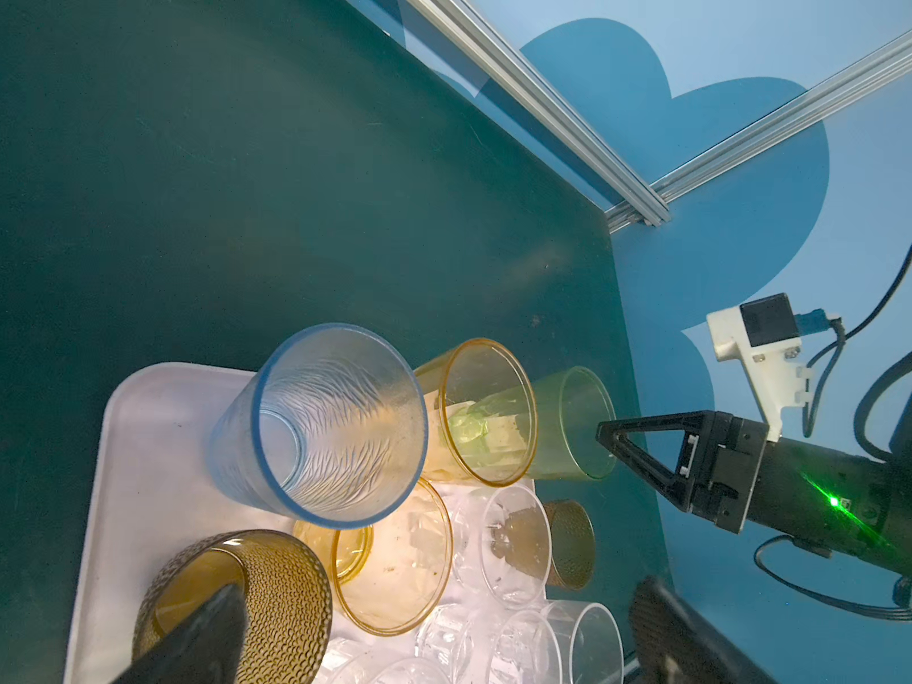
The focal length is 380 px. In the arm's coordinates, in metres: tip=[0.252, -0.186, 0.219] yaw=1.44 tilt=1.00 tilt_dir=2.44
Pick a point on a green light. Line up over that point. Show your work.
Green light: pixel (834, 503)
Where the gripper would land: (227, 551)
Error right in the image ~ 0.255 m
Error up in the image ~ 0.022 m
Image right, in the arm's axes = (cos(yaw), sin(yaw)) = (cos(1.44), sin(1.44)) = (0.130, 0.991)
Image up, in the arm's axes = (-sin(yaw), cos(yaw)) = (-0.991, 0.130)
Move = error right * image right + error up * image up = 0.255 * (0.130, 0.991) + 0.022 * (-0.991, 0.130) = (0.011, 0.256) m
Goal = tip + move = (0.252, -0.186) + (0.011, 0.256) = (0.263, 0.070) m
Length of the move = sqrt(0.011**2 + 0.256**2) = 0.256 m
Lined up before moving (within 0.02 m)? 0.256 >= 0.02, so no
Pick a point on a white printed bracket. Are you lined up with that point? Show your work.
White printed bracket: pixel (751, 355)
Where the gripper would land: (227, 551)
Error right in the image ~ 0.239 m
Error up in the image ~ 0.108 m
Image right, in the arm's axes = (cos(yaw), sin(yaw)) = (cos(1.44), sin(1.44)) = (0.130, 0.991)
Image up, in the arm's axes = (-sin(yaw), cos(yaw)) = (-0.991, 0.130)
Move = error right * image right + error up * image up = 0.239 * (0.130, 0.991) + 0.108 * (-0.991, 0.130) = (-0.076, 0.251) m
Goal = tip + move = (0.252, -0.186) + (-0.076, 0.251) = (0.176, 0.065) m
Length of the move = sqrt((-0.076)**2 + 0.251**2) = 0.262 m
Lined up (within 0.02 m)? 0.262 >= 0.02, so no
